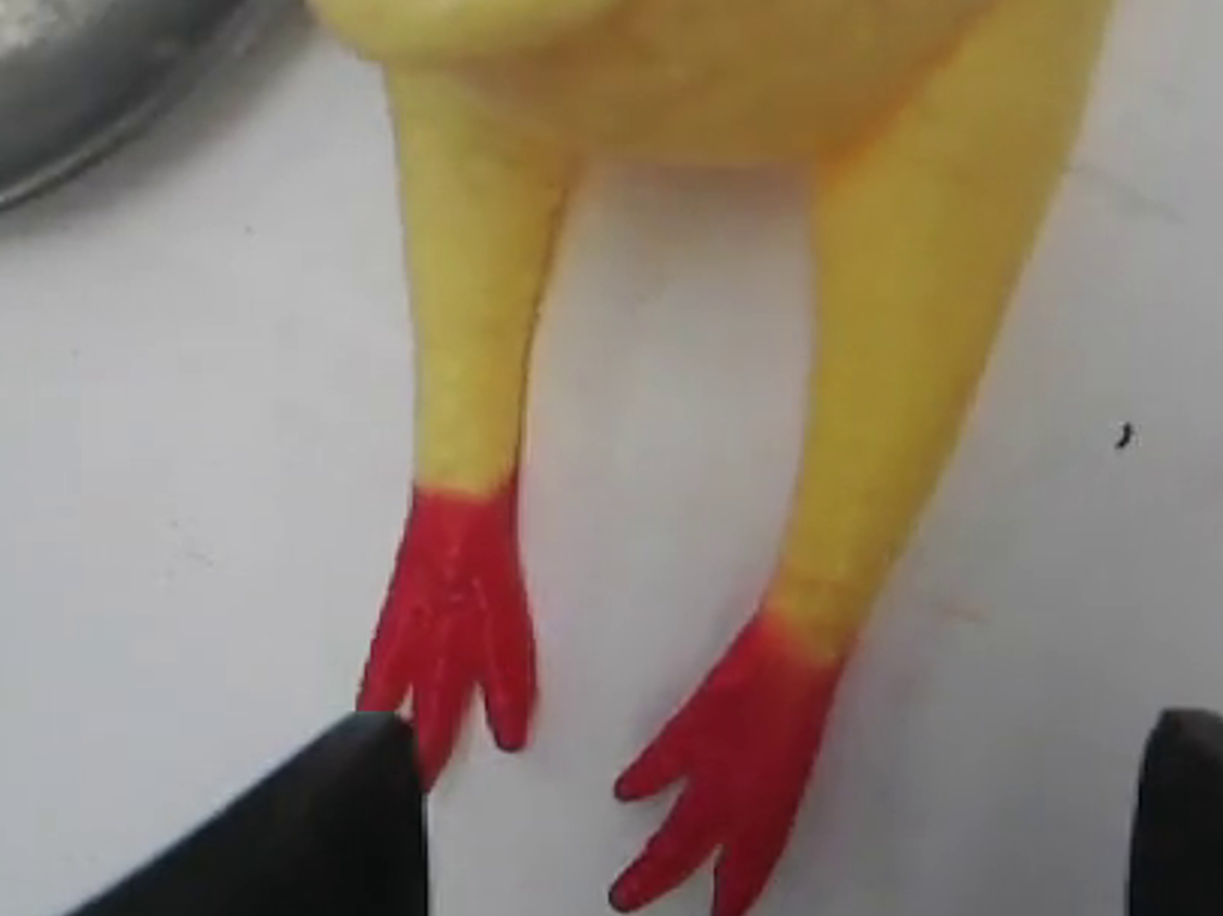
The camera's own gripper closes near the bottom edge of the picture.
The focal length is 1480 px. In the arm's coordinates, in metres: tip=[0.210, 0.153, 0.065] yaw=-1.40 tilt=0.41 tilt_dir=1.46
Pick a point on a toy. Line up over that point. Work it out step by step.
Toy: pixel (866, 1)
Spot straight below the gripper: (989, 612)
Error right in the image ≈ -0.005 m
Error up in the image ≈ 0.071 m
Image right, in the arm's axes = (cos(yaw), sin(yaw)) = (cos(-1.40), sin(-1.40)) = (0.170, -0.985)
Image up, in the arm's axes = (-sin(yaw), cos(yaw)) = (0.985, 0.170)
Move = error right · image right + error up · image up = -0.005 · (0.170, -0.985) + 0.071 · (0.985, 0.170) = (0.069, 0.017) m
New position = tip + move = (0.210, 0.153) + (0.069, 0.017) = (0.279, 0.170) m
Length of the move = √(0.069² + 0.017²) = 0.071 m
Lined up before moving (within 0.02 m)? 0.071 ≥ 0.02, so no
